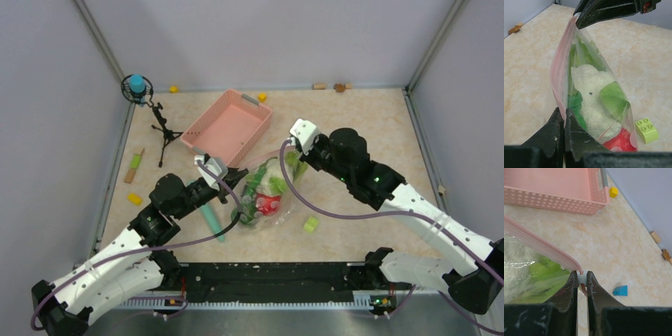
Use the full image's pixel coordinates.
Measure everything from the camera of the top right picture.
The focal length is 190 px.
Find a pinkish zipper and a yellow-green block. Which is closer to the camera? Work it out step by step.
Pinkish zipper: pixel (559, 67), depth ≈ 17.9 cm
Yellow-green block: pixel (646, 130), depth ≈ 40.3 cm
Comparison: 17.9 < 40.3
Closer to the camera: pinkish zipper
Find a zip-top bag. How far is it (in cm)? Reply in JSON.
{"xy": [594, 93], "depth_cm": 22.0}
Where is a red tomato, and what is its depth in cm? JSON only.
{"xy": [618, 141], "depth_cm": 22.7}
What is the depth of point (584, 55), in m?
0.241
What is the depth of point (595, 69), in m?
0.237
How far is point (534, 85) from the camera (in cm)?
55.8
